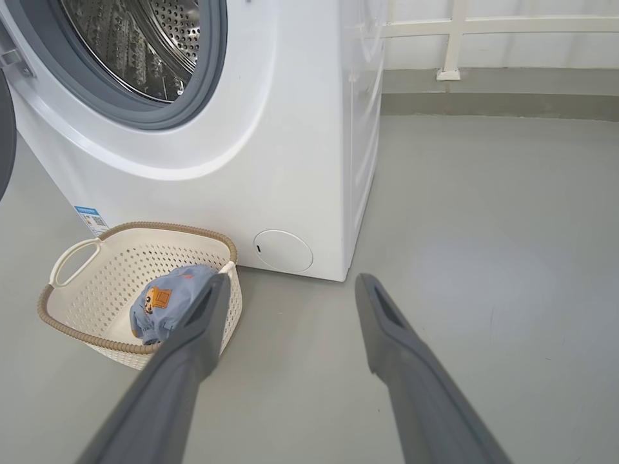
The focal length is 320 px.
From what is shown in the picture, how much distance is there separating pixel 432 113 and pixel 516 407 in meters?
0.910

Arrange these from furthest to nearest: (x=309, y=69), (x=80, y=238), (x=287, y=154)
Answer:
(x=80, y=238) → (x=287, y=154) → (x=309, y=69)

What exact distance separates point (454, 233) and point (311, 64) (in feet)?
1.547

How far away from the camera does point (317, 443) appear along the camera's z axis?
15.69 inches

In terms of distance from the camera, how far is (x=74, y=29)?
0.453 m

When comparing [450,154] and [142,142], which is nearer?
[142,142]

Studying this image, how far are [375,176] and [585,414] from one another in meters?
0.589

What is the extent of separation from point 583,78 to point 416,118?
510 millimetres

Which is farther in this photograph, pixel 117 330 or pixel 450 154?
pixel 450 154

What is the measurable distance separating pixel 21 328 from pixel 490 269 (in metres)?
0.884

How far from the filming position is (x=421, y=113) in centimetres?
108.0

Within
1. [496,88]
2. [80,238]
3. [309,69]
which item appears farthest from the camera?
[496,88]

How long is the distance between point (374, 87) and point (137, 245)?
515 millimetres

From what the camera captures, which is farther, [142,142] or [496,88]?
[496,88]

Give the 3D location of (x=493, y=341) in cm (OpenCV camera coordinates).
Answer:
(26.6, 15.9, 48.2)

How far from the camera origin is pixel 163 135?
18.14 inches

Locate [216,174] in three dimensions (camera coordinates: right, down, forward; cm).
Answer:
(-13.6, -8.4, 46.0)

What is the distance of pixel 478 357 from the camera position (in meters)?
0.466

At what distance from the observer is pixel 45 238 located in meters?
0.772

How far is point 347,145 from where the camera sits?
39.2cm

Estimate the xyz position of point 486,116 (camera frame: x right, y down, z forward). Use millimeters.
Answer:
(550, -359, 1034)

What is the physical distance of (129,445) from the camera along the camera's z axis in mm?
50

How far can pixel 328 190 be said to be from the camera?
428mm
